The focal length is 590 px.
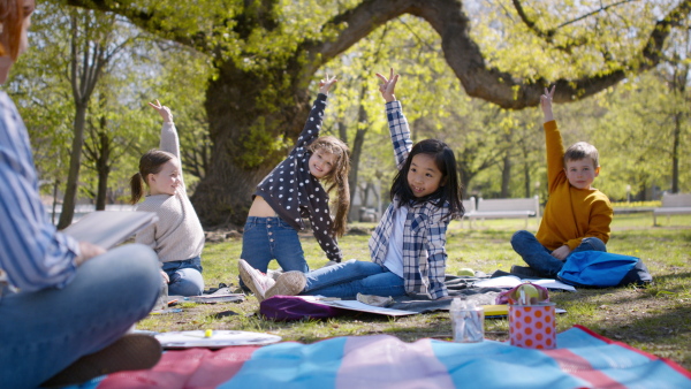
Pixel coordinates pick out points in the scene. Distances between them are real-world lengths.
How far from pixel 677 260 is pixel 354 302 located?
4.75 m

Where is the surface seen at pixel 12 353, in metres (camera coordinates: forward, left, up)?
(1.85, 1.04, -0.50)

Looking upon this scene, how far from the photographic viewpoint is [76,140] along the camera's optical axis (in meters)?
15.6

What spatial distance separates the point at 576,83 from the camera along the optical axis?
12727 millimetres

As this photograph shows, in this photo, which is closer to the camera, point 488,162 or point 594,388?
point 594,388

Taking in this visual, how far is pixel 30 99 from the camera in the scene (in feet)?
61.9

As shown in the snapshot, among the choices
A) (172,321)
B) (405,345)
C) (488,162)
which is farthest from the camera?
(488,162)

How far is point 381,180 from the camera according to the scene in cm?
4575

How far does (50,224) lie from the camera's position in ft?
5.77

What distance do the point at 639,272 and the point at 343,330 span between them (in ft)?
9.66

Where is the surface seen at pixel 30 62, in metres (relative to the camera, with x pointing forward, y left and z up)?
(16.53, 8.77, 3.67)

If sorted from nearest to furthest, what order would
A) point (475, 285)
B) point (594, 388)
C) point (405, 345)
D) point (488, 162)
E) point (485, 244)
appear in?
1. point (594, 388)
2. point (405, 345)
3. point (475, 285)
4. point (485, 244)
5. point (488, 162)

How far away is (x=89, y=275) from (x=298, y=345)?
3.86 ft

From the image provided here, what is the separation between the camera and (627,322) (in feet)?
11.5

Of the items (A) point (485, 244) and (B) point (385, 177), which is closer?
(A) point (485, 244)

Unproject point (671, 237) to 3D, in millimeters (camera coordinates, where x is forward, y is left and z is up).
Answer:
(10953, -6024, -797)

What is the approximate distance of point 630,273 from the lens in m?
5.00

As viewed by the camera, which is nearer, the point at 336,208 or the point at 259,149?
the point at 336,208

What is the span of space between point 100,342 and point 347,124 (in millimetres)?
28998

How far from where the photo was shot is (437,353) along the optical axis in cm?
254

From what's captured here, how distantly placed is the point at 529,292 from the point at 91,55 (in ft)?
56.7

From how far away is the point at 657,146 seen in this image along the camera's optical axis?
28219 mm

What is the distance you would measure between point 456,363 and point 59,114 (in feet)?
65.3
